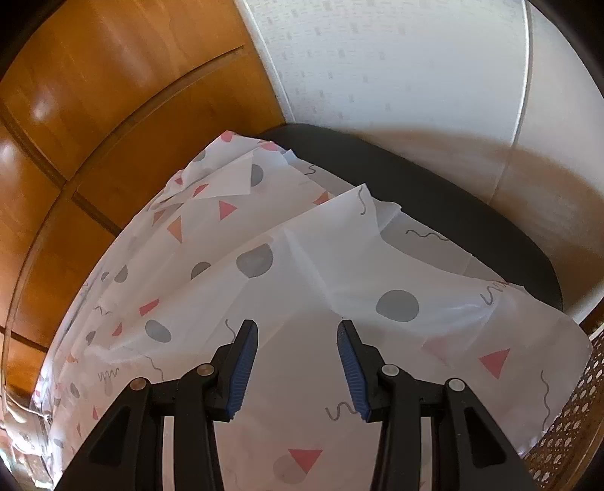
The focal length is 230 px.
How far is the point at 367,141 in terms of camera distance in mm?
312

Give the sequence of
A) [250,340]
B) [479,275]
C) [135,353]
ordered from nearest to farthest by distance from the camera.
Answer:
1. [250,340]
2. [479,275]
3. [135,353]

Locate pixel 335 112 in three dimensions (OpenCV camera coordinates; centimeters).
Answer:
(6.2, -24.4, 31.5)

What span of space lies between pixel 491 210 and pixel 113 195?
53.7 centimetres

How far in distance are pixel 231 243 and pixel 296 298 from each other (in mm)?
117

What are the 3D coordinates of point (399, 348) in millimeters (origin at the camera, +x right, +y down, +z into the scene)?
(80, 65, 159)

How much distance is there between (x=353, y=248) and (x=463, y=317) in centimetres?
10.5

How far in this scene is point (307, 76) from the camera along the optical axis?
0.286 m

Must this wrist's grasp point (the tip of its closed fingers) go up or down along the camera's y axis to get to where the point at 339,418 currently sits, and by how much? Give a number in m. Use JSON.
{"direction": "down", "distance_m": 0.083}

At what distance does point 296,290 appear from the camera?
0.183m

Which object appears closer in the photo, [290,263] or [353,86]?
[290,263]

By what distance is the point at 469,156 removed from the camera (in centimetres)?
19.3

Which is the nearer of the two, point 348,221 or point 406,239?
point 348,221

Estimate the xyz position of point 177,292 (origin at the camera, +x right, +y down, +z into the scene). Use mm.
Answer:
(-111, 27, 196)

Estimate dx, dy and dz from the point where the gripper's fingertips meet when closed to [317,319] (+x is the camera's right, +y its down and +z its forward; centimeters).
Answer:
(1.6, 1.0, 5.9)

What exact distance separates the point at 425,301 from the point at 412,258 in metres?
0.064

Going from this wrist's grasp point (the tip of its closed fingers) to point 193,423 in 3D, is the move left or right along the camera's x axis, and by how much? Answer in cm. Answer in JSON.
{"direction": "left", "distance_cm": 3.1}

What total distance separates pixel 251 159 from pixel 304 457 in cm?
32.4

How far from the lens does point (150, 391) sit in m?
0.062

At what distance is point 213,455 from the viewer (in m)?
0.043

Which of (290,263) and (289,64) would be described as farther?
(289,64)

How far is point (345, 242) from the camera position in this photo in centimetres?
17.7

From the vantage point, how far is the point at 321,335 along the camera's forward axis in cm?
18.2

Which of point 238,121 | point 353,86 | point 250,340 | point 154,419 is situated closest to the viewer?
point 154,419

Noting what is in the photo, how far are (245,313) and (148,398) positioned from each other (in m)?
0.135

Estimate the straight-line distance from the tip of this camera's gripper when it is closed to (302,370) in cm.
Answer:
6.7

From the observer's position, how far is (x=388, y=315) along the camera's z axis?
157mm
